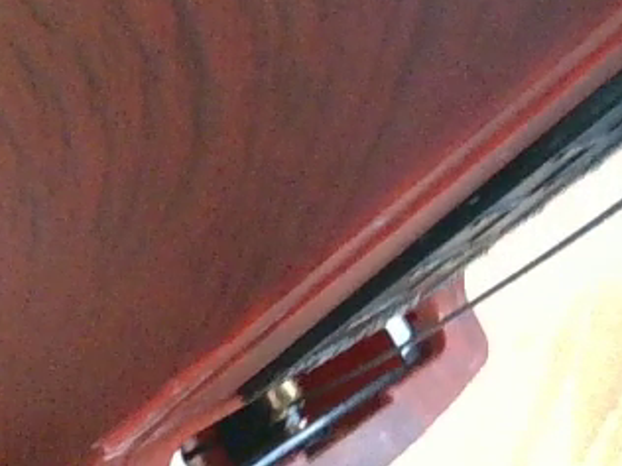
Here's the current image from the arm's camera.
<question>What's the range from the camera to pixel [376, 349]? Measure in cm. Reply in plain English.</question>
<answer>Pixel [376, 349] lies at roughly 11.8 centimetres from the camera.</answer>
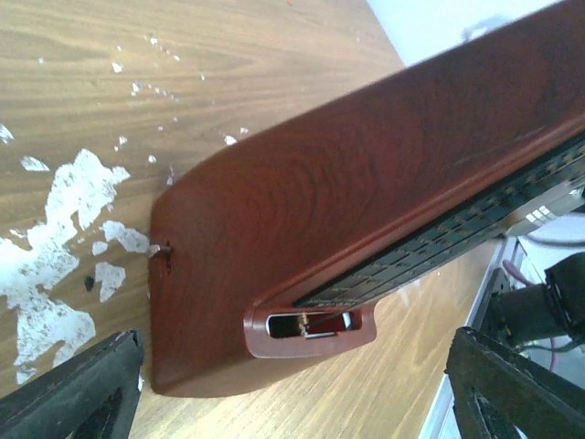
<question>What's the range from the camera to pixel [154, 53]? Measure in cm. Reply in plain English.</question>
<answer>Pixel [154, 53] lies at roughly 24.1 centimetres from the camera.</answer>
